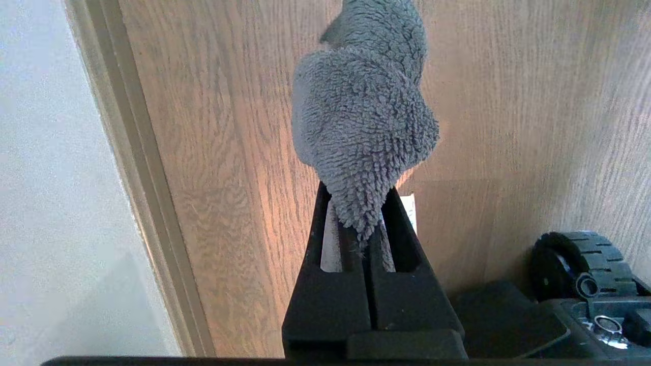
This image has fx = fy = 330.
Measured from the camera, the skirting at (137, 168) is four hundred twenty millimetres away.
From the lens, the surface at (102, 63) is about three hundred sixty-five millimetres away.
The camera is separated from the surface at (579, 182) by four hundred eighty-five millimetres.
